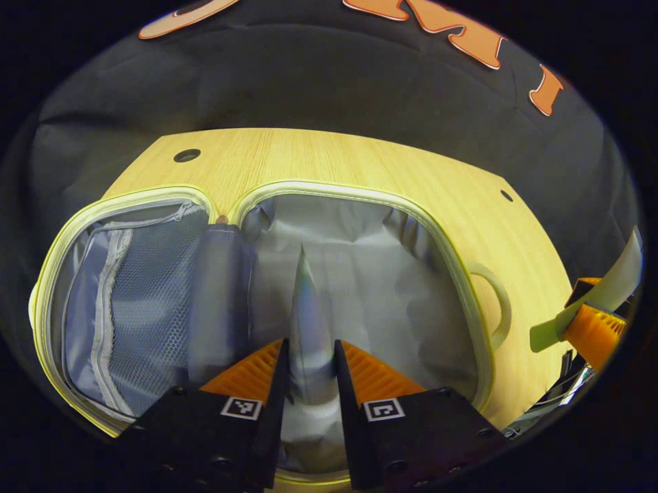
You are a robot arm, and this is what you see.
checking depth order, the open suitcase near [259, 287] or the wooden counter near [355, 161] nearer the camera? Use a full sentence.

The nearer to the camera, of the open suitcase near [259, 287] and the wooden counter near [355, 161], is the open suitcase.

